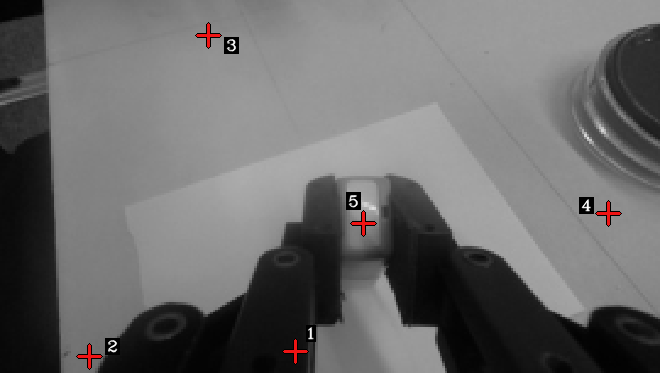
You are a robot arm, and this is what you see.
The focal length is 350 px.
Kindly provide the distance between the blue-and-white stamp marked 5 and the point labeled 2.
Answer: 107 mm
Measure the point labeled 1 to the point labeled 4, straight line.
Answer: 154 mm
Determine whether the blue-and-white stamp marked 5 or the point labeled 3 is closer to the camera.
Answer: the blue-and-white stamp marked 5
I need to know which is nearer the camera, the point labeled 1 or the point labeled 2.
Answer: the point labeled 1
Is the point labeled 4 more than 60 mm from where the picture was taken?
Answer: yes
